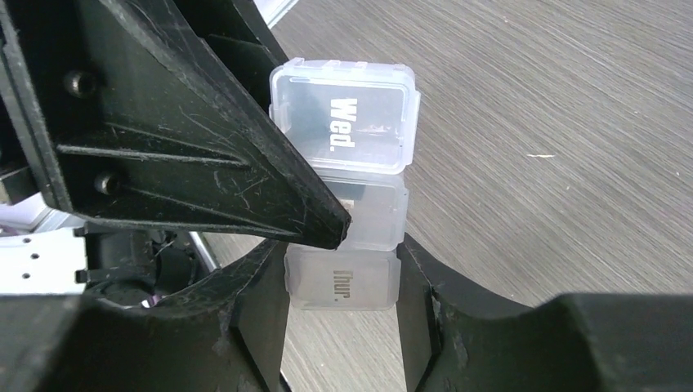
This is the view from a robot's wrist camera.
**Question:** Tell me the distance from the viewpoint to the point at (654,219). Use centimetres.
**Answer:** About 31.9 centimeters

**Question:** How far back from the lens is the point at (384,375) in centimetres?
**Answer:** About 36.6 centimeters

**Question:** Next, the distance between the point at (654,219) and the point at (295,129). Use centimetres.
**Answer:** About 36.9 centimeters

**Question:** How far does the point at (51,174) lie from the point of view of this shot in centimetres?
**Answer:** About 9.4 centimeters

